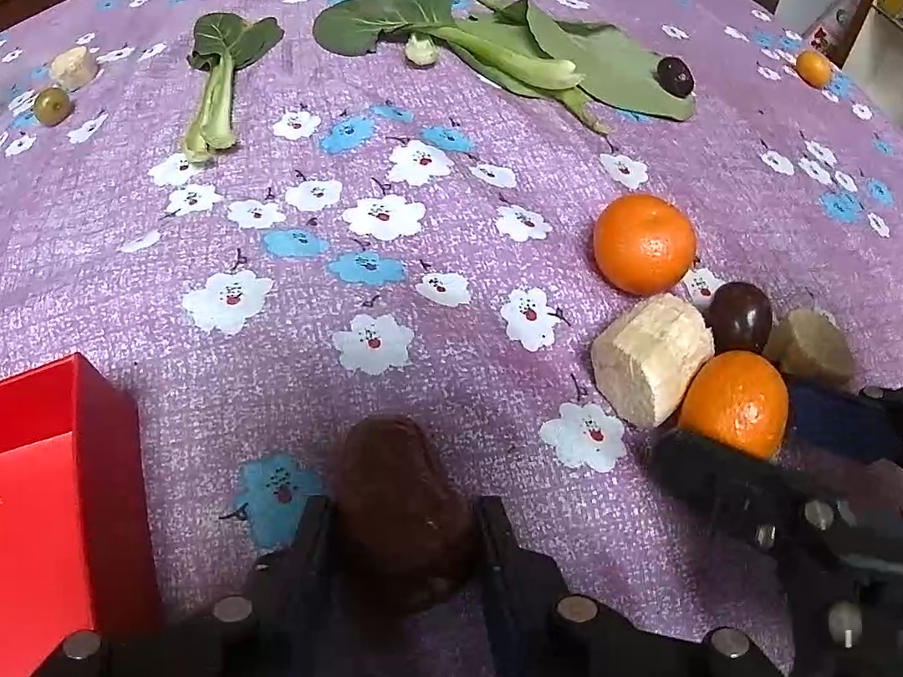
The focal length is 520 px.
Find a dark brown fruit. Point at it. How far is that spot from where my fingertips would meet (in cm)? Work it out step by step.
Where the fingertips would meet: at (404, 511), depth ≈ 13.1 cm
Dark brown fruit: at (399, 509), depth ≈ 10.6 cm
Ahead = object depth - fingertip depth = 10.6 - 13.1 = -2.5 cm
Right of the fingertips ≈ -0.1 cm
Down from the fingertips ≈ -0.7 cm
Total distance = √(ahead² + right² + down²) = √((-2.5)² + (-0.1)² + (-0.7)²) = 2.6 cm
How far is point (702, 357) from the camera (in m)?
0.124
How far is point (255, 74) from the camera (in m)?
0.224
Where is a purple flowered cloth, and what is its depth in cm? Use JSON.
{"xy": [323, 216], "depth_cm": 17.6}
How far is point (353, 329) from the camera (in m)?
0.149
